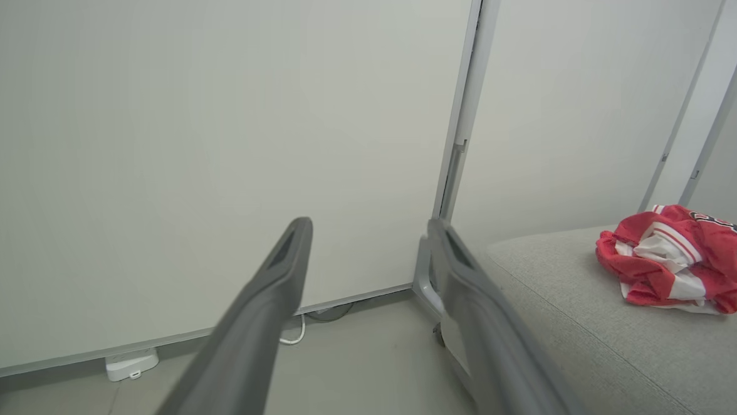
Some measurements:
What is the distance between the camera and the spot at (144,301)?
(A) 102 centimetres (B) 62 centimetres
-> B
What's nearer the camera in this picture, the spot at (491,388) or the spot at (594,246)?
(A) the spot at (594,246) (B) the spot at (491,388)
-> B
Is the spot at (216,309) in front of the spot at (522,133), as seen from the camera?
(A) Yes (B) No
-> A
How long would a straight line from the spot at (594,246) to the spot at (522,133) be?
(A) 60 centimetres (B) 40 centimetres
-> B
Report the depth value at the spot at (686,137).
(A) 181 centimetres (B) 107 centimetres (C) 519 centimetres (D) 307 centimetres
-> B
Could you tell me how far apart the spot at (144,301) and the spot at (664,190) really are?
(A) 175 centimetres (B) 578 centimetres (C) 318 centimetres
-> A
